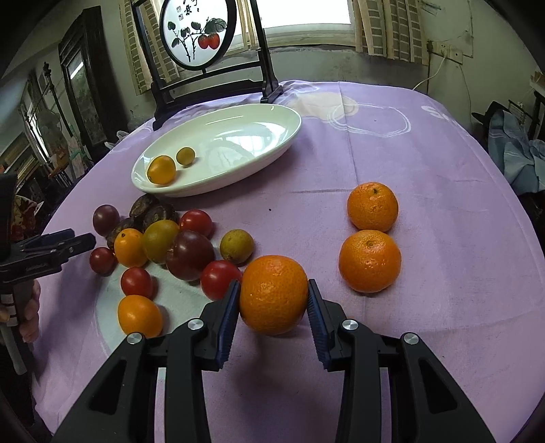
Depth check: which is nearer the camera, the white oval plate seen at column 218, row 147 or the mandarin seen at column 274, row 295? the mandarin
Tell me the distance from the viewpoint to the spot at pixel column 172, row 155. around 30.7 centimetres
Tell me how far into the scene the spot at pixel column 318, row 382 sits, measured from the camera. around 9.8 centimetres
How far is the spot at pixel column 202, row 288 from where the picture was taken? around 13.4 centimetres
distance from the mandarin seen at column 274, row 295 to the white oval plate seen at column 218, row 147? around 26.6 centimetres
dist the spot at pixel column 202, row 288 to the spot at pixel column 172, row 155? around 26.9 centimetres
